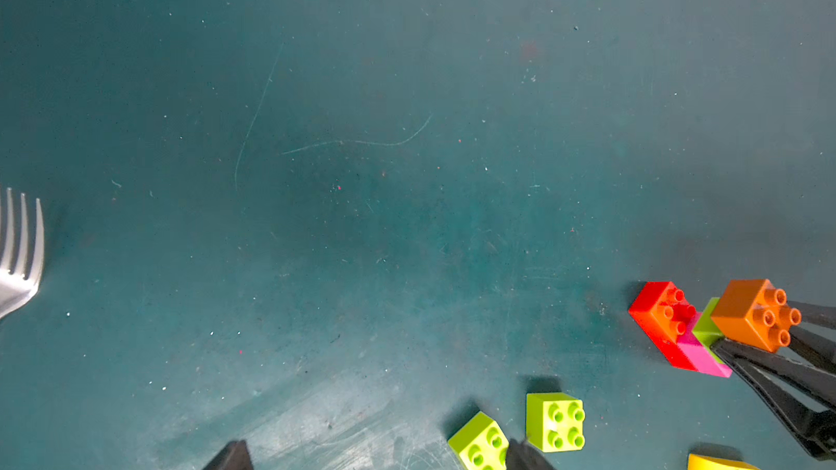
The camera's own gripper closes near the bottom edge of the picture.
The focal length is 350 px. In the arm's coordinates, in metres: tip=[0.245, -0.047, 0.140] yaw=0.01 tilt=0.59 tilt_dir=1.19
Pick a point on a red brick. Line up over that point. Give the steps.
Red brick: pixel (660, 311)
Where the gripper would land: (331, 369)
Gap right in the picture ≈ 0.237 m
Gap up in the picture ≈ 0.032 m
Picture right, in the arm's axes = (cos(yaw), sin(yaw)) = (cos(0.01), sin(0.01)) = (1.000, 0.010)
Picture up, in the arm's axes = (-sin(yaw), cos(yaw)) = (-0.010, 1.000)
Move = gap right × picture right + gap up × picture up = 0.237 × (1.000, 0.010) + 0.032 × (-0.010, 1.000) = (0.237, 0.034) m
Goal = tip + move = (0.245, -0.047) + (0.237, 0.034) = (0.482, -0.013) m
Distance to move = √(0.237² + 0.034²) = 0.239 m
Lined up before moving (within 0.02 m)? 0.239 ≥ 0.02, so no
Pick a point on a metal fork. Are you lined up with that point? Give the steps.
Metal fork: pixel (4, 280)
Where the gripper would land: (331, 369)
Gap right in the picture ≈ -0.169 m
Gap up in the picture ≈ 0.053 m
Picture right, in the arm's axes = (cos(yaw), sin(yaw)) = (cos(0.01), sin(0.01)) = (1.000, 0.010)
Picture up, in the arm's axes = (-sin(yaw), cos(yaw)) = (-0.010, 1.000)
Move = gap right × picture right + gap up × picture up = -0.169 × (1.000, 0.010) + 0.053 × (-0.010, 1.000) = (-0.170, 0.051) m
Goal = tip + move = (0.245, -0.047) + (-0.170, 0.051) = (0.075, 0.004) m
Distance to move = √((-0.170)² + 0.051²) = 0.177 m
Lined up (within 0.02 m)? 0.177 ≥ 0.02, so no
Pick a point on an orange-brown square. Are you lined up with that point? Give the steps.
Orange-brown square: pixel (755, 313)
Where the gripper would land: (331, 369)
Gap right in the picture ≈ 0.245 m
Gap up in the picture ≈ 0.032 m
Picture right, in the arm's axes = (cos(yaw), sin(yaw)) = (cos(0.01), sin(0.01)) = (1.000, 0.010)
Picture up, in the arm's axes = (-sin(yaw), cos(yaw)) = (-0.010, 1.000)
Move = gap right × picture right + gap up × picture up = 0.245 × (1.000, 0.010) + 0.032 × (-0.010, 1.000) = (0.245, 0.034) m
Goal = tip + move = (0.245, -0.047) + (0.245, 0.034) = (0.490, -0.013) m
Distance to move = √(0.245² + 0.034²) = 0.247 m
Lined up (within 0.02 m)? 0.247 ≥ 0.02, so no
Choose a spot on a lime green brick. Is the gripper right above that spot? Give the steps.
Lime green brick: pixel (707, 327)
Where the gripper would land: (331, 369)
Gap right in the picture ≈ 0.250 m
Gap up in the picture ≈ 0.021 m
Picture right, in the arm's axes = (cos(yaw), sin(yaw)) = (cos(0.01), sin(0.01)) = (1.000, 0.010)
Picture up, in the arm's axes = (-sin(yaw), cos(yaw)) = (-0.010, 1.000)
Move = gap right × picture right + gap up × picture up = 0.250 × (1.000, 0.010) + 0.021 × (-0.010, 1.000) = (0.250, 0.024) m
Goal = tip + move = (0.245, -0.047) + (0.250, 0.024) = (0.495, -0.023) m
Distance to move = √(0.250² + 0.024²) = 0.251 m
Lined up (within 0.02 m)? 0.251 ≥ 0.02, so no
